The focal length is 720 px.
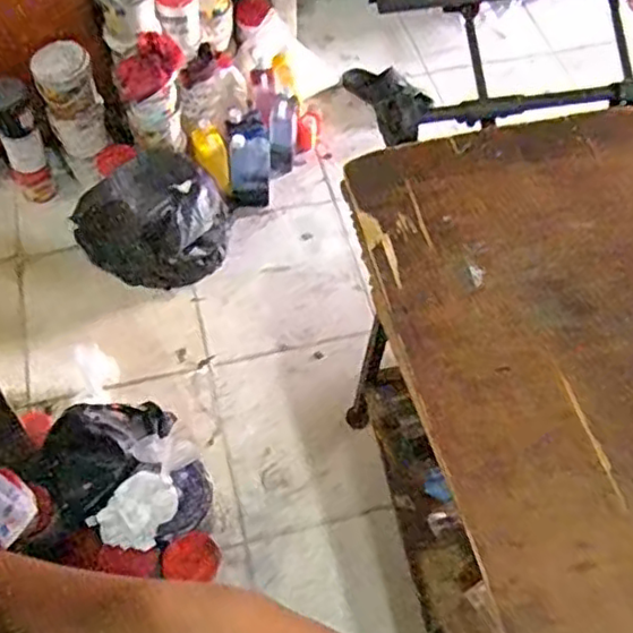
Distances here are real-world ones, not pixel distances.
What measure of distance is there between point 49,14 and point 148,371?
874mm

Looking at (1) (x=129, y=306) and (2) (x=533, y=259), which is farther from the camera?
(1) (x=129, y=306)

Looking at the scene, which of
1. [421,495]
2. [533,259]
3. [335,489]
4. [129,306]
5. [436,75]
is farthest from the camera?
[436,75]

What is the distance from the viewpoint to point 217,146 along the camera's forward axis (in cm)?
172.7

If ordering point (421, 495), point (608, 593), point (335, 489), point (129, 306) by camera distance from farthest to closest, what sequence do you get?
1. point (129, 306)
2. point (335, 489)
3. point (421, 495)
4. point (608, 593)

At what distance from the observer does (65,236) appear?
5.710 feet

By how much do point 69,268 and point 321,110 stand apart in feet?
2.638

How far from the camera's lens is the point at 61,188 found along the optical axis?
183.8 cm

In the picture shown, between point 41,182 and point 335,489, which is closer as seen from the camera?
point 335,489

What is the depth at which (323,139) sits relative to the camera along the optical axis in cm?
199.0

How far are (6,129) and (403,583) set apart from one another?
1.364 meters

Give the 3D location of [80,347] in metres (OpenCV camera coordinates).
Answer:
(-0.526, 0.068, 1.591)

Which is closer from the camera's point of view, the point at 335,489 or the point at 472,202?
the point at 472,202

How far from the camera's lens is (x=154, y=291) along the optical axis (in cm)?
168.5

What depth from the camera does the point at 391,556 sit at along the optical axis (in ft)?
4.772

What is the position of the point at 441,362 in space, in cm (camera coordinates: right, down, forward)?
(13.4, 5.0, 78.9)

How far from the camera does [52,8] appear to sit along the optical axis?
5.430 feet

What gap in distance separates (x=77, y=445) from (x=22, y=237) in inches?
28.02

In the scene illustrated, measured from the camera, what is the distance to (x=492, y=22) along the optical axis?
217.5 centimetres

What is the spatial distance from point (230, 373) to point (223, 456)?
19.1 cm

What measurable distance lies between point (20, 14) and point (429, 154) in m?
1.205

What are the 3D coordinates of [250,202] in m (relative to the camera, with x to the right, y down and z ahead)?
(-0.170, -0.292, 1.844)

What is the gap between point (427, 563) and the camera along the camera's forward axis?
1.253 metres
